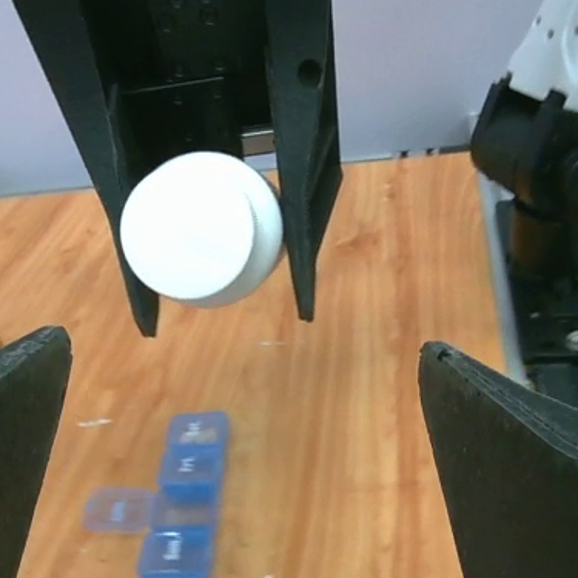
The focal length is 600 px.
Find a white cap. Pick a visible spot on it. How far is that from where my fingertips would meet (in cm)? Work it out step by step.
Where the fingertips would meet: pixel (242, 347), depth: about 14.9 cm
White cap: pixel (199, 227), depth: about 16.8 cm
Ahead = object depth - fingertip depth = 16.8 - 14.9 = 1.9 cm
Right of the fingertips: about -1.2 cm
Down from the fingertips: about -3.1 cm
Distance = sqrt(ahead^2 + right^2 + down^2) = sqrt(1.9^2 + (-1.2)^2 + (-3.1)^2) = 3.8 cm
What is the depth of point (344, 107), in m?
0.75
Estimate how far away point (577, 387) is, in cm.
38.2
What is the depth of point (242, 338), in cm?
49.4
